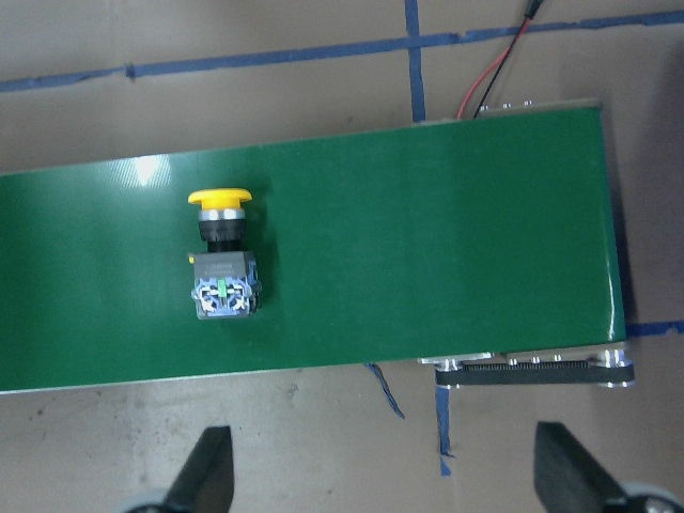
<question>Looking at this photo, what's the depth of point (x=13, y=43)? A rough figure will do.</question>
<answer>I'd say 42 cm.</answer>
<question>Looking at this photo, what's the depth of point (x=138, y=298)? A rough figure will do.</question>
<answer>I'd say 34 cm.</answer>
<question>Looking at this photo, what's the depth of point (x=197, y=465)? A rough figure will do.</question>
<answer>I'd say 12 cm.</answer>
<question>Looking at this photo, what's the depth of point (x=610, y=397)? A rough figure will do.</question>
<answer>I'd say 38 cm.</answer>
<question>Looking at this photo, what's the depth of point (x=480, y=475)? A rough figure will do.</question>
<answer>I'd say 39 cm.</answer>
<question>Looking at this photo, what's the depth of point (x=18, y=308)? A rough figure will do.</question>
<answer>I'd say 34 cm.</answer>
